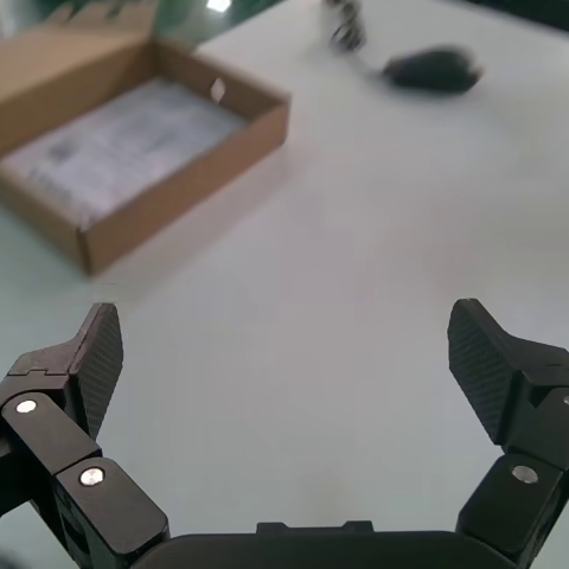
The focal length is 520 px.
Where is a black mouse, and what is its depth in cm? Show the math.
Pixel: (440, 70)
Endpoints: (383, 69), (480, 69)
Span in the image = 480 - 383 = 97 px
Actual span: about 11.8 cm
Depth = focal length * actual span / span in the image = 520 * 11.8 / 97 = 63.3 cm
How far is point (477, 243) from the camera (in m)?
0.475
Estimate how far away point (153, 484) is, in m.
0.315
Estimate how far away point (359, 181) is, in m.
0.529
